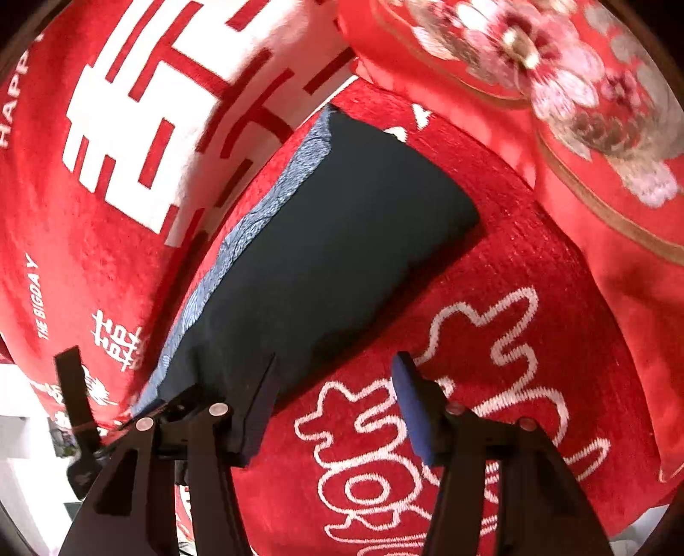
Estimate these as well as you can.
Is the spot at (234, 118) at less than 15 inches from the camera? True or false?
True

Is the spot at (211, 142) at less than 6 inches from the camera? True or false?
False

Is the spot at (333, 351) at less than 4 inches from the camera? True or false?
False

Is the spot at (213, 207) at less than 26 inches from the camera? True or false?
True

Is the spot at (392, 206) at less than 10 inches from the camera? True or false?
True

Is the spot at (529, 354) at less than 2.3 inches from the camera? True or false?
False

